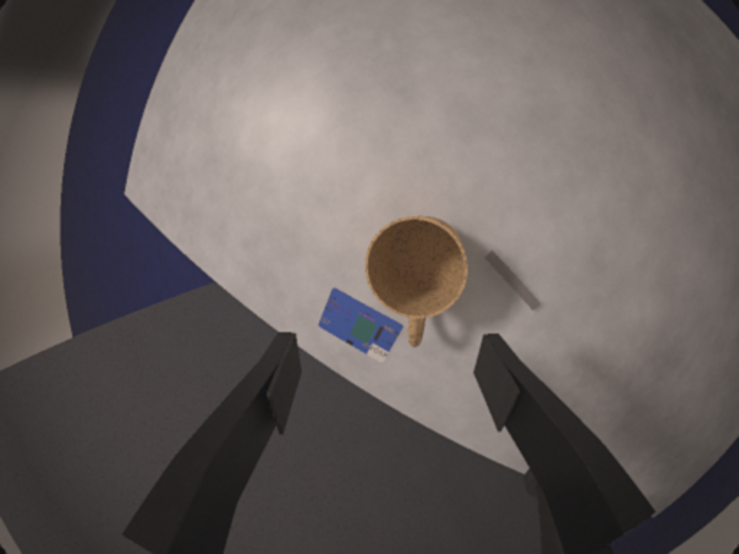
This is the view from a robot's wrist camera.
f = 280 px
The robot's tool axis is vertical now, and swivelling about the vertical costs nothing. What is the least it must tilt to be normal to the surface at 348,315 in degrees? about 0°
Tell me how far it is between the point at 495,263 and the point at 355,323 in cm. about 16 cm
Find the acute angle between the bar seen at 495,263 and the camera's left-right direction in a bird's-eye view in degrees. about 41°
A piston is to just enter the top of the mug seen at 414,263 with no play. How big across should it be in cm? about 7 cm
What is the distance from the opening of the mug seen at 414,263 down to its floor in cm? about 6 cm
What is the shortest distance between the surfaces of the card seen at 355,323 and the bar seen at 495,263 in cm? about 11 cm
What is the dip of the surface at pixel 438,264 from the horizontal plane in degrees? about 0°
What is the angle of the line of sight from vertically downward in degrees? about 23°
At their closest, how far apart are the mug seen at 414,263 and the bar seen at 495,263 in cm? about 2 cm
